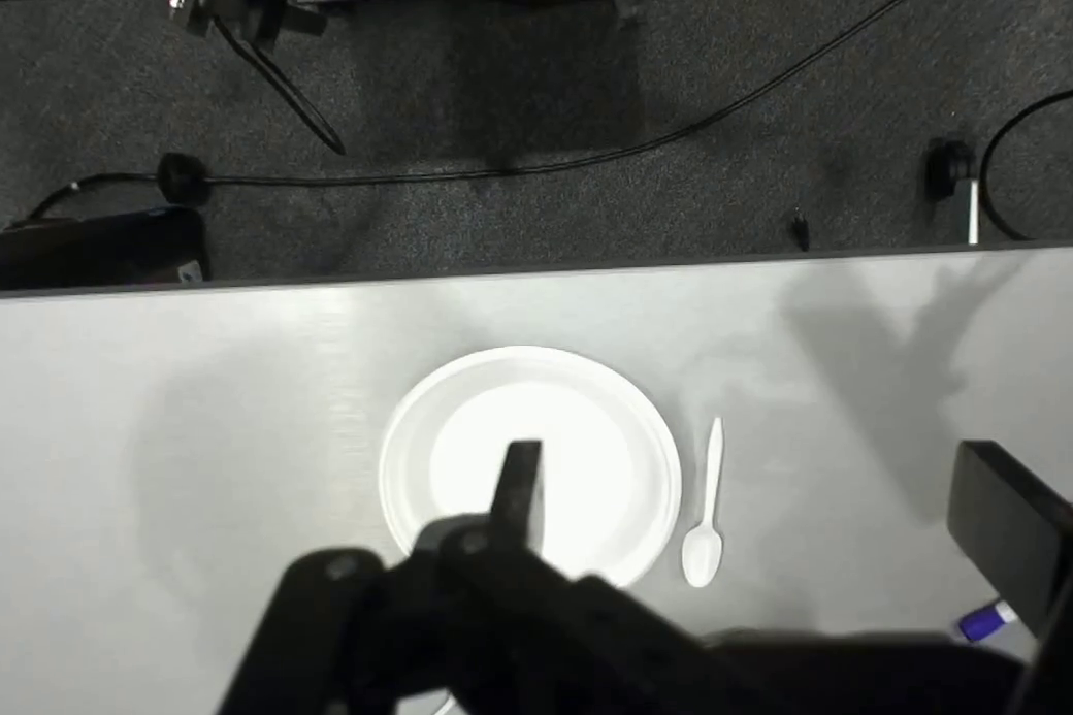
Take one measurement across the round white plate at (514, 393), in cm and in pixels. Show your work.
Real size ≈ 22.0 cm
Edge pixels: (385, 436), (680, 482)
Size in pixels = √((680 - 385)² + (482 - 436)²) = 299 px
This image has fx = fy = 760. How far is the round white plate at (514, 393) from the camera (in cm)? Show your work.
Distance from the camera = focal length × real size / size in pixels = 760 × 22.0 / 299 = 55.9 cm
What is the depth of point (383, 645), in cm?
11.0
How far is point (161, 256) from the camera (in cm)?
117.4
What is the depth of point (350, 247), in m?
1.31
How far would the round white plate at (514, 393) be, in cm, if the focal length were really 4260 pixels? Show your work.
Distance from the camera = focal length × real size / size in pixels = 4260 × 22.0 / 299 = 313.4 cm
